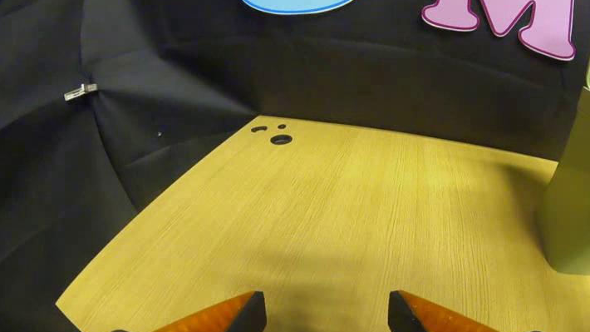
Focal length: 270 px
Depth estimate for the wooden desktop at (338, 205), please. 45.4 cm
Depth estimate for the spot at pixel (421, 107), please. 57.7 cm
Depth estimate for the spot at pixel (289, 229), please. 41.0 cm
Depth estimate for the spot at pixel (342, 233), please. 39.5 cm
Depth estimate for the spot at pixel (367, 215), please. 42.4 cm
